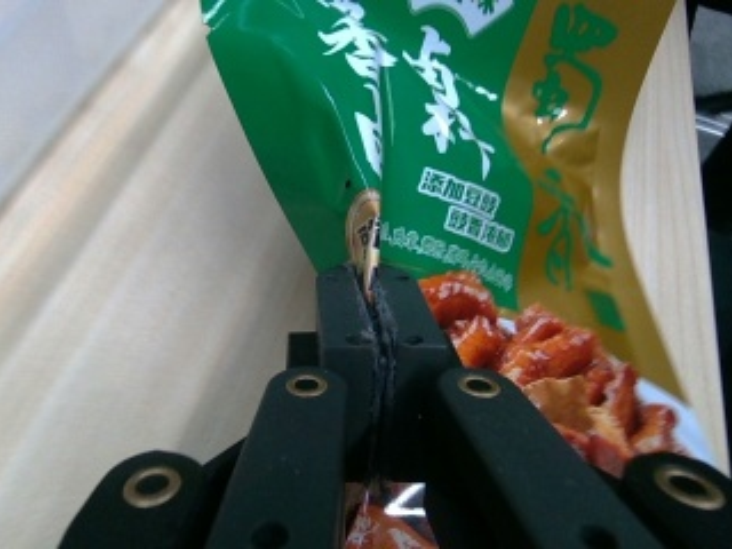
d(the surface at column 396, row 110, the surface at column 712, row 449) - 13.4 cm
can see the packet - yep
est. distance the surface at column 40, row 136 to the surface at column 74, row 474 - 11.6 cm
